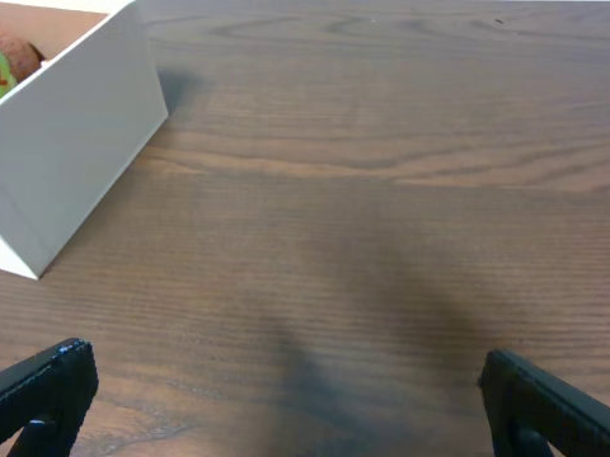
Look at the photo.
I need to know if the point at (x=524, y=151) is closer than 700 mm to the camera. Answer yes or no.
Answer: yes
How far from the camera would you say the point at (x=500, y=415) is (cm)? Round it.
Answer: 9 cm
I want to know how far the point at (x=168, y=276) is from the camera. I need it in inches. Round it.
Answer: 10 in
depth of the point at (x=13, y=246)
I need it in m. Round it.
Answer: 0.23 m
